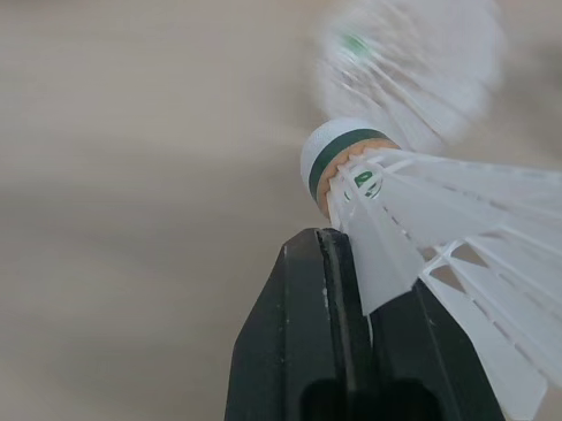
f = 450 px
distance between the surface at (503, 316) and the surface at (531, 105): 4.3 inches.
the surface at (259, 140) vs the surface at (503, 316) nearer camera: The surface at (503, 316).
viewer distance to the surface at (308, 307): 2.6 inches.
